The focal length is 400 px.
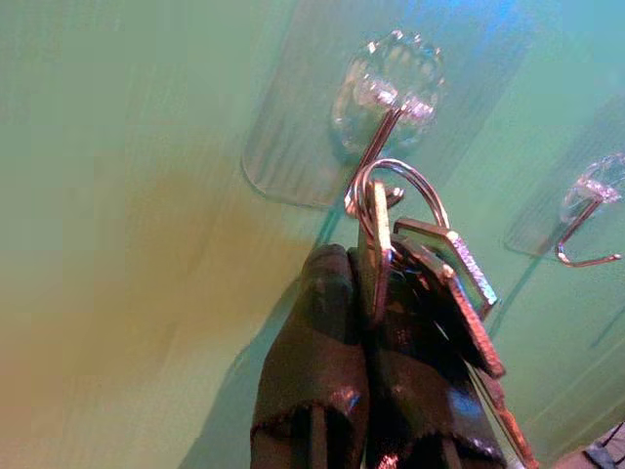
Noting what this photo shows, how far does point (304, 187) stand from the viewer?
0.104 meters

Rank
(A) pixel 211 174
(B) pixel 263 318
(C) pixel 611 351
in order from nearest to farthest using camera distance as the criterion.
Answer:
(A) pixel 211 174, (B) pixel 263 318, (C) pixel 611 351

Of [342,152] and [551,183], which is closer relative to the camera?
[342,152]

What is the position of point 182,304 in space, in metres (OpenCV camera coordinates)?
(-0.038, 0.020, 0.110)

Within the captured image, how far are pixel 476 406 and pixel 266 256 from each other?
6.6 cm

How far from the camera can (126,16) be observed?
0.240ft

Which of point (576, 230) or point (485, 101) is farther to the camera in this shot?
point (576, 230)

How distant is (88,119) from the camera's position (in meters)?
0.080

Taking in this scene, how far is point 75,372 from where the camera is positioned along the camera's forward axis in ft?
0.363

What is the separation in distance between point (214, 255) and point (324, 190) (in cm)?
3.4

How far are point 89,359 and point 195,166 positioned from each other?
0.211 feet

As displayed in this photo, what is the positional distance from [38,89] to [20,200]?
25 millimetres

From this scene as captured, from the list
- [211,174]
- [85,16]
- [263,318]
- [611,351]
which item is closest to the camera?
[85,16]

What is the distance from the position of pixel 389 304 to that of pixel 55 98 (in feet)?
0.246

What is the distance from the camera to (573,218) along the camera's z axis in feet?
0.515

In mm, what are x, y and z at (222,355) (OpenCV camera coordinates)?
(-30, 38, 125)

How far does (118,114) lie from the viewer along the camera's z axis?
8.1 centimetres

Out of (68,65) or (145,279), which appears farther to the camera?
(145,279)

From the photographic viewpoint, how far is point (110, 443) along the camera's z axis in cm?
13.1

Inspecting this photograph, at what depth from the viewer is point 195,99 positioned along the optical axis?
0.275 feet

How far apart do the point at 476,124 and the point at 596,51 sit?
42 millimetres

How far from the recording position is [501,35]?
101mm

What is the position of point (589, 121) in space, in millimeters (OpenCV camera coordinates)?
(91, -37, 131)
